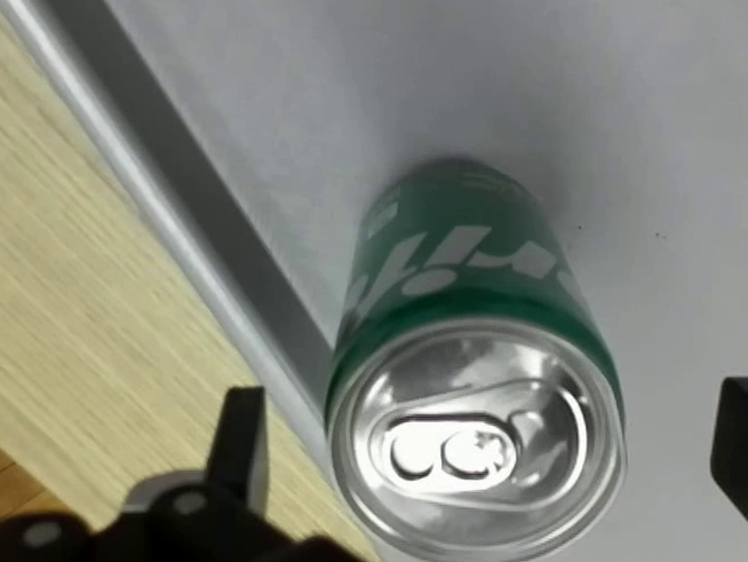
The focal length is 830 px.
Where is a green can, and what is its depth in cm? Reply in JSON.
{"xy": [475, 364], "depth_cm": 14.5}
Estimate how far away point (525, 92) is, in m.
0.226
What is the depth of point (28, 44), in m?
0.218
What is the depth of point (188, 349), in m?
0.267
